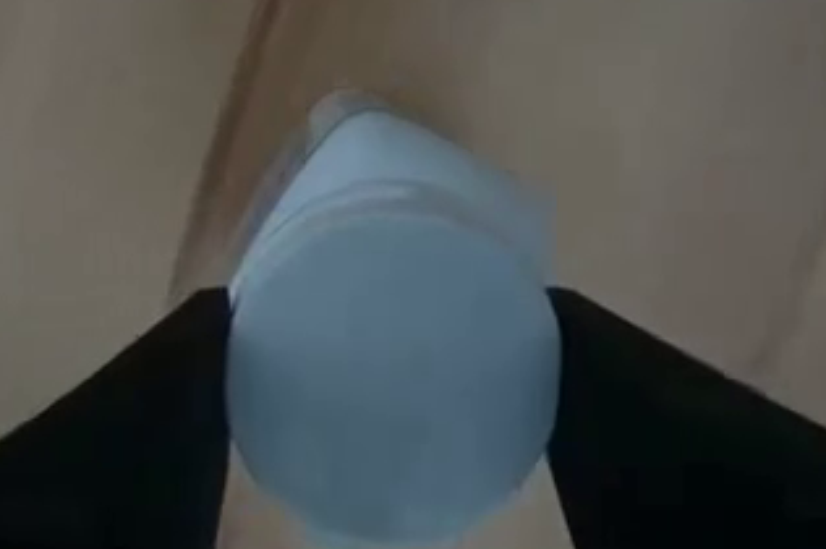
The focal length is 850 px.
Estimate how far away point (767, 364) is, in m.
0.200
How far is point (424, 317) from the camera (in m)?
0.093
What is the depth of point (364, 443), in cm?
9.6
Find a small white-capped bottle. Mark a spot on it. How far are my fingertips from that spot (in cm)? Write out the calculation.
Where the fingertips would meet: at (389, 336), depth ~ 11.0 cm
Small white-capped bottle: at (388, 362), depth ~ 9.4 cm
Ahead = object depth - fingertip depth = 9.4 - 11.0 = -1.6 cm
Right of the fingertips ~ -0.2 cm
Down from the fingertips ~ 0.0 cm
Total distance = sqrt(ahead**2 + right**2 + down**2) = sqrt((-1.6)**2 + (-0.2)**2 + 0.0**2) = 1.6 cm
